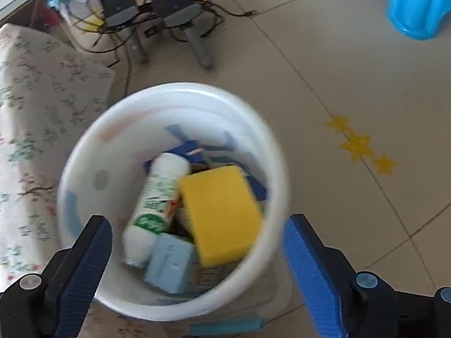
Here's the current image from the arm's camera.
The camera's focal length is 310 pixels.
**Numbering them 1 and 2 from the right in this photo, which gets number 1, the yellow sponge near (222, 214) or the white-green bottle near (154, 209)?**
the yellow sponge

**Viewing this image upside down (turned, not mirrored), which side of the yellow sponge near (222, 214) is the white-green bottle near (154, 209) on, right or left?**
right

